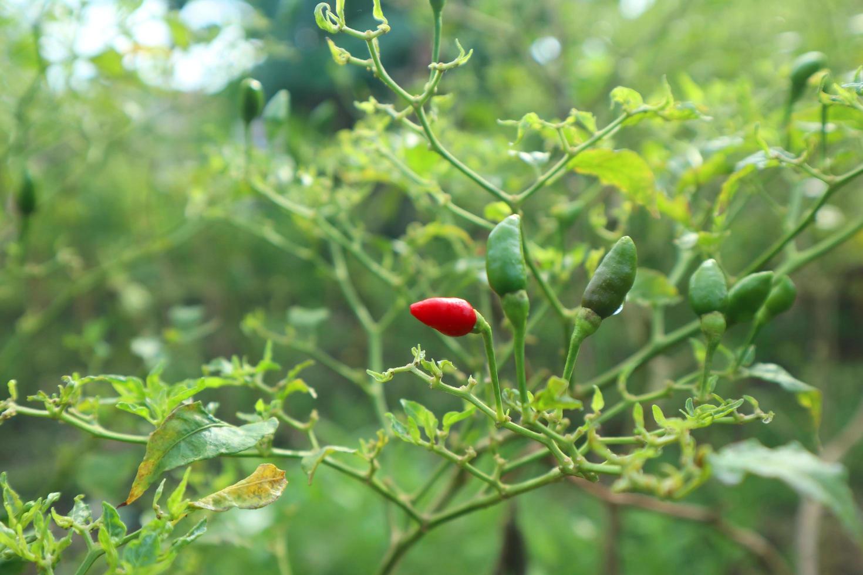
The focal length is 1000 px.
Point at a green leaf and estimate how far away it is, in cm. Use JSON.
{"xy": [192, 443], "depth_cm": 29.9}
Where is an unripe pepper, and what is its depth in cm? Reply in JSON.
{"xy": [603, 296], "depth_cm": 28.7}
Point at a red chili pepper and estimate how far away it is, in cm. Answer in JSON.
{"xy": [446, 315], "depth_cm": 28.1}
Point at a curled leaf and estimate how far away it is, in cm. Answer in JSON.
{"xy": [247, 491], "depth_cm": 30.7}
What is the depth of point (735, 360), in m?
0.353
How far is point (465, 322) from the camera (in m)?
0.283
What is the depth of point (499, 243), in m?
0.277
